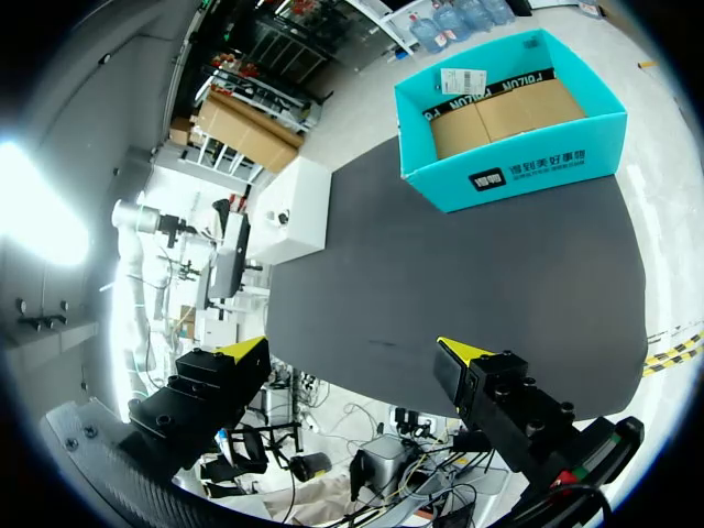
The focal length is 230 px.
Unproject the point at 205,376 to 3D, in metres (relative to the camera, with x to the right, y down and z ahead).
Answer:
(-0.054, 0.043, 0.064)

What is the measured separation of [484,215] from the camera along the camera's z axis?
15.34 inches

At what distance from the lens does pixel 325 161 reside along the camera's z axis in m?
2.54

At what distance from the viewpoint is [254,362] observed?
0.310 feet

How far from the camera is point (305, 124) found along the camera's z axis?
3.16 meters

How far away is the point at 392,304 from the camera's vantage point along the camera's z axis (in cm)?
50.7

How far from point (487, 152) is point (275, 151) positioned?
12.063 ft

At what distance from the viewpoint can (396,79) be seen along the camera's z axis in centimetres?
194.7

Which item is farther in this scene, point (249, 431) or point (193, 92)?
point (193, 92)

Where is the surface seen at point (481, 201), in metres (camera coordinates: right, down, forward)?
(0.242, -0.109, 0.386)

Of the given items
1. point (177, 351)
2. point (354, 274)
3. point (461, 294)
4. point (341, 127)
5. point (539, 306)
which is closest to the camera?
point (539, 306)

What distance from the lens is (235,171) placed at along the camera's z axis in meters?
4.51

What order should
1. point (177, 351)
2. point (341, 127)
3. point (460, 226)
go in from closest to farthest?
point (460, 226) → point (177, 351) → point (341, 127)

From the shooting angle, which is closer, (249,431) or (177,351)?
(177,351)

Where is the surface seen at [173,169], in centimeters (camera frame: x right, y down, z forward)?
(-393.9, -195.2, 367.3)

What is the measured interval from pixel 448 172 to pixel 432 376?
0.37 m

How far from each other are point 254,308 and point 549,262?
11.393ft

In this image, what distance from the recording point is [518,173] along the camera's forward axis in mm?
280

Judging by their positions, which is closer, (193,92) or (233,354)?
(233,354)

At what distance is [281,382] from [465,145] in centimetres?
231.0

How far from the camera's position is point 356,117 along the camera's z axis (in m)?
2.30

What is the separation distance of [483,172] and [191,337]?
462.2 centimetres

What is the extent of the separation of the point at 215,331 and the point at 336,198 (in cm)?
364.6
